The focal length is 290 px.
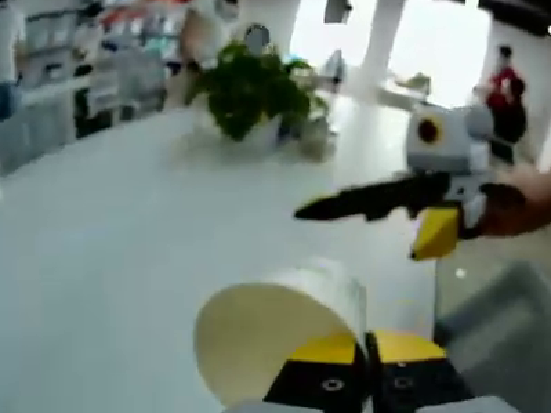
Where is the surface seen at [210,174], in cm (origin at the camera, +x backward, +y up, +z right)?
(-71.2, 7.6, -16.2)

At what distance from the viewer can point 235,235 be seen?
51.8 centimetres

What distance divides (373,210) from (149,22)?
4.33 meters

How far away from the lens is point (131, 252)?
458 mm

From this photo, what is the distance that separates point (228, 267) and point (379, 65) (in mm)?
5131

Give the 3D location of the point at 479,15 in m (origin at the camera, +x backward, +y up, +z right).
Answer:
(-3.234, 3.272, 3.106)

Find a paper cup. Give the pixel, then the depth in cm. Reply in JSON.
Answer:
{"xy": [278, 325], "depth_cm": 10.0}

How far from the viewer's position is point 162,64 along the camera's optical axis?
2.23 m

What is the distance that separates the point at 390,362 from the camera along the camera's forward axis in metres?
0.08

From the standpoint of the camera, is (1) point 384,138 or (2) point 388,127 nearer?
(1) point 384,138

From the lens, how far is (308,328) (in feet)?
0.33

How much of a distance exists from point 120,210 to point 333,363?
59.0 centimetres

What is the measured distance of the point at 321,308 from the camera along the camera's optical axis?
0.321 ft

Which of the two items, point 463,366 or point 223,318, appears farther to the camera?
point 463,366

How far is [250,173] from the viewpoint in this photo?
73.2cm

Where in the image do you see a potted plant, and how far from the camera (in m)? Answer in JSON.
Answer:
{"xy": [253, 94], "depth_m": 0.699}

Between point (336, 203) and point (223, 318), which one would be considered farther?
point (336, 203)

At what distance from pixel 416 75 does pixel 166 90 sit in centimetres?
339.2

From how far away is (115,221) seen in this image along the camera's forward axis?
525 millimetres
